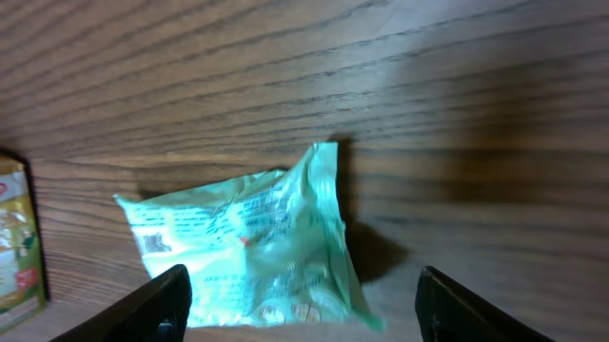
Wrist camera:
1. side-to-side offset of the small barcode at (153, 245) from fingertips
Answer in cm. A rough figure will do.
7 cm left
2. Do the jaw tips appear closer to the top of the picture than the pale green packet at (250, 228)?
no
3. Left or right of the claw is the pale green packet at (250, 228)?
left
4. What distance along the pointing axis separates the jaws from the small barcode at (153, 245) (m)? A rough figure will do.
0.05 m
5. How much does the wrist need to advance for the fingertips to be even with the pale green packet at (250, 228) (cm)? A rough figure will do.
3 cm
